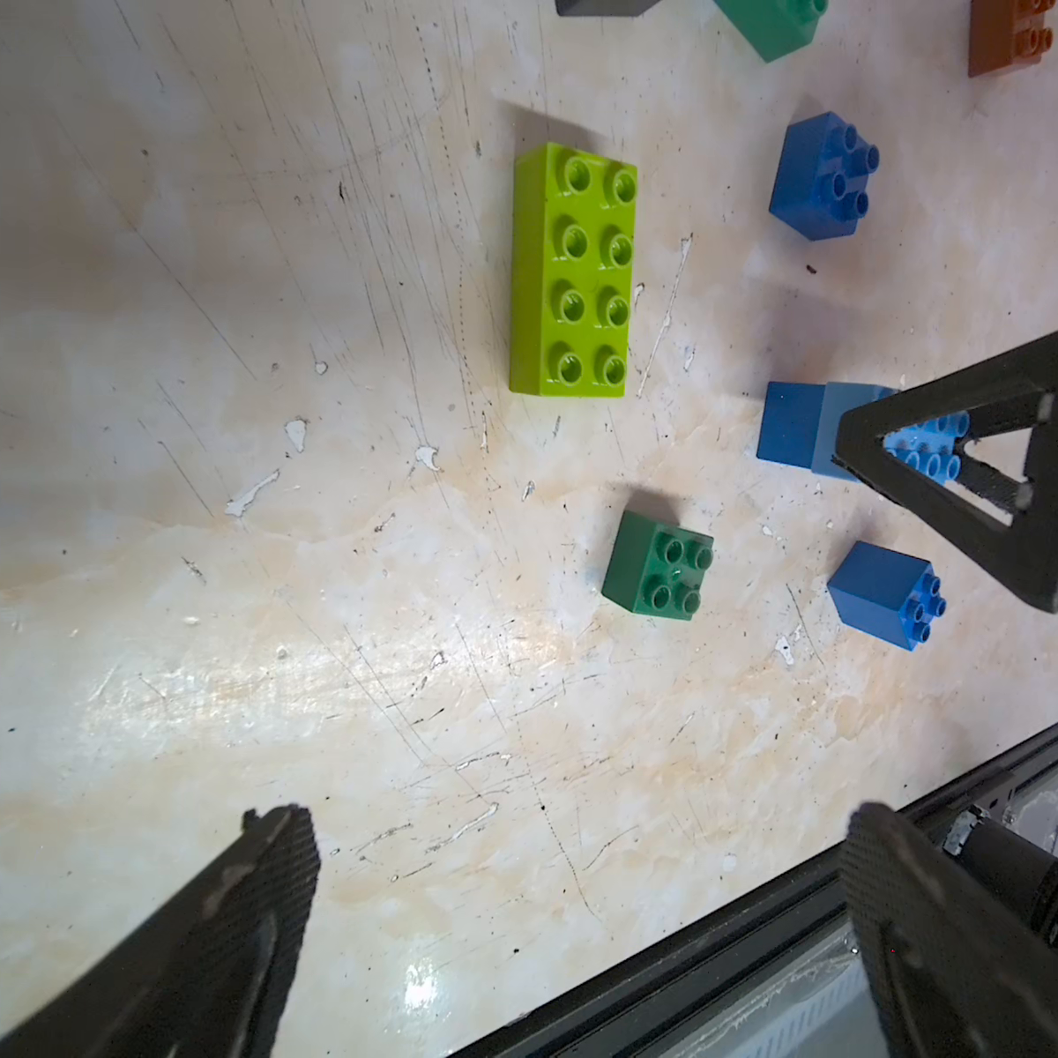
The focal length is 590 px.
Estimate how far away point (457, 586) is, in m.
0.189
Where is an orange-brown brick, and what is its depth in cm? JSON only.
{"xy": [1009, 35], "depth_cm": 27.7}
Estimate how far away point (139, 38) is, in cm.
12.3
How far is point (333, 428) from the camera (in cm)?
15.9
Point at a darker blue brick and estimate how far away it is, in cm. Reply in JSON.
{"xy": [787, 430], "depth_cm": 24.4}
